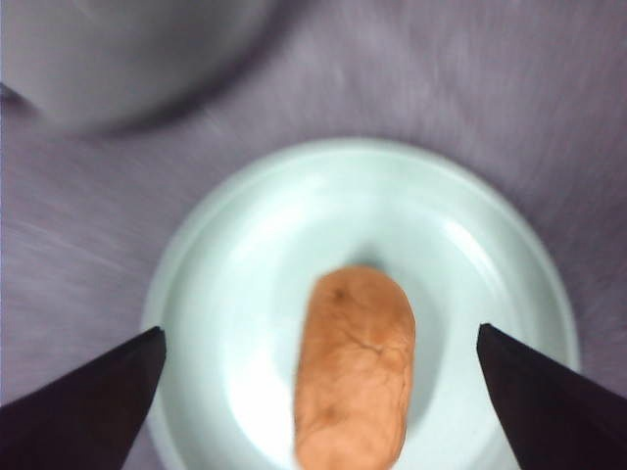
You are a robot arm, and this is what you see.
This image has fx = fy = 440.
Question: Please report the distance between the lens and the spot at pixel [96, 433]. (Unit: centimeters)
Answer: 8.1 centimeters

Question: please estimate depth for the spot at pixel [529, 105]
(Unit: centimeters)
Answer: 23.9 centimeters

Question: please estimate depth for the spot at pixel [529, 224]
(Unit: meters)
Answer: 0.229 meters

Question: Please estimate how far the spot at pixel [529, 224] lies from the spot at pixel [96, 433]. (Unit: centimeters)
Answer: 21.3 centimeters

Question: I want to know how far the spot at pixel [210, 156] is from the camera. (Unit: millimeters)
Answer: 258 millimeters

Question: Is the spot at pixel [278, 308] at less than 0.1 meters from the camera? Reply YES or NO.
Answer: NO

